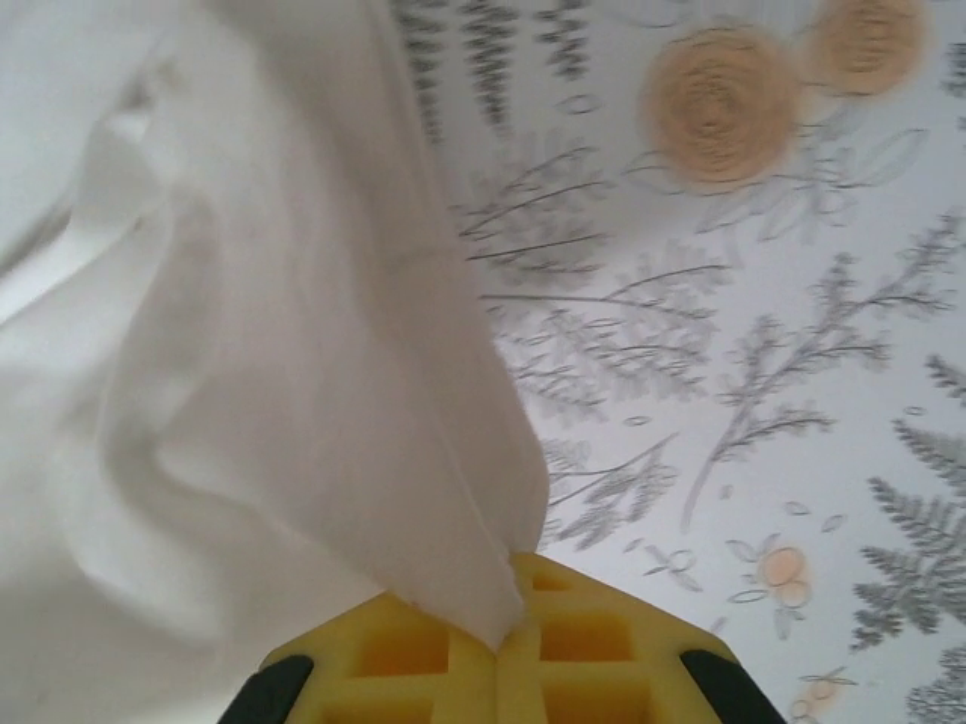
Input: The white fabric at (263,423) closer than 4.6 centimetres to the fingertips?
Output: no
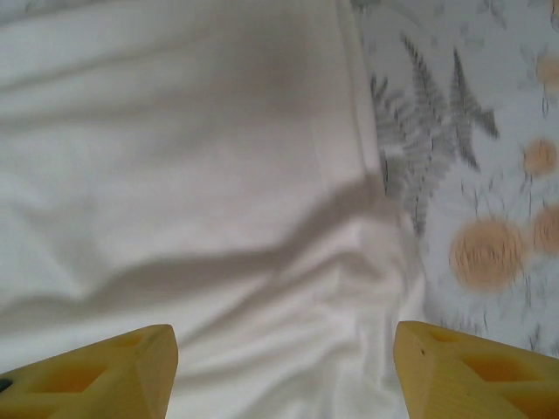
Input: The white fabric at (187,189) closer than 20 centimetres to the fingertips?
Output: yes
